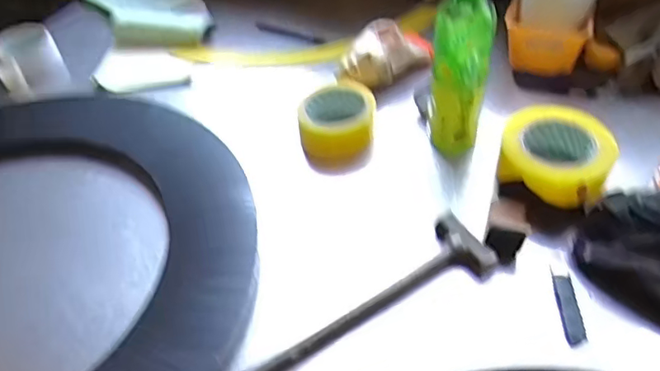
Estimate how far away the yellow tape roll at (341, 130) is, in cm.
72.9
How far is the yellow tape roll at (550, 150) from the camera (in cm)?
63.6
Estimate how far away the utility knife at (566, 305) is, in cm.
53.5
